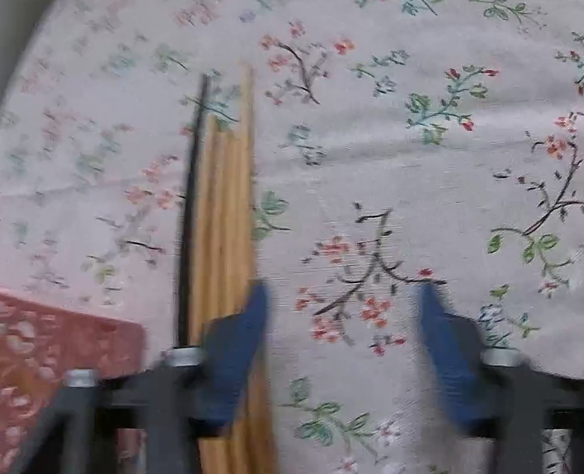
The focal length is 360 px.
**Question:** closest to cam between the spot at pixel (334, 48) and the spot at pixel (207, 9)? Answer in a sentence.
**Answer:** That's the spot at pixel (334, 48).

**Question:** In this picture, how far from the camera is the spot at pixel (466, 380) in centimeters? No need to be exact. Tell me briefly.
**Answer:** Somewhere near 7 centimeters.

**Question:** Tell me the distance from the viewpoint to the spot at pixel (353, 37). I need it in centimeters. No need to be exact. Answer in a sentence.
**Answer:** The depth is 16 centimeters.

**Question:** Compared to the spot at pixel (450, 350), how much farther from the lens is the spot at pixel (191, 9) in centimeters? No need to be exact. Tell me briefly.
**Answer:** by 13 centimeters

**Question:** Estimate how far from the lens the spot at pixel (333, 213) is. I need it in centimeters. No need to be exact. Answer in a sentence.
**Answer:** It's roughly 14 centimeters from the lens.

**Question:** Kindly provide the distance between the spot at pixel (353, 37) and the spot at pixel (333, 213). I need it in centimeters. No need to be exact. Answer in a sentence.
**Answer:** I'd say 10 centimeters.

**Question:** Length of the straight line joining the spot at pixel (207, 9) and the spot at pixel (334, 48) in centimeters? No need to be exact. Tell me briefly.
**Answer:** Approximately 11 centimeters.

